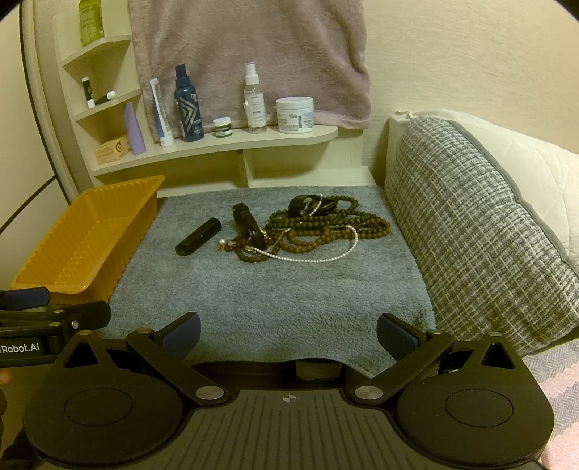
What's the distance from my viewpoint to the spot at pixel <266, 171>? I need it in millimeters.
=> Approx. 546 millimeters
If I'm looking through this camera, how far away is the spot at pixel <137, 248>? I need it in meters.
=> Approx. 0.38 meters
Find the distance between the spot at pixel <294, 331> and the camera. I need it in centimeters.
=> Approx. 26 centimeters
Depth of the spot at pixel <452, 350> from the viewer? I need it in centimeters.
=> Approx. 7 centimeters
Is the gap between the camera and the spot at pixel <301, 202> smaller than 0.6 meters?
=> Yes
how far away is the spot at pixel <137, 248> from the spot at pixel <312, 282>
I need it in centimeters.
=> Approx. 28 centimeters
